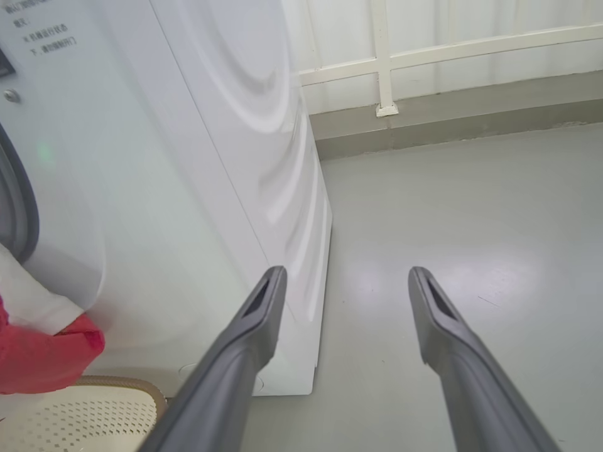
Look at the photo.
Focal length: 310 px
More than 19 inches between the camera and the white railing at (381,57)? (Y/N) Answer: Y.
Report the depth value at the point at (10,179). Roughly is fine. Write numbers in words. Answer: Ten inches.
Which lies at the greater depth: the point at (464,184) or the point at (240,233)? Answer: The point at (464,184).
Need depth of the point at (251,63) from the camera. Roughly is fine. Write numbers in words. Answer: Thirteen inches.
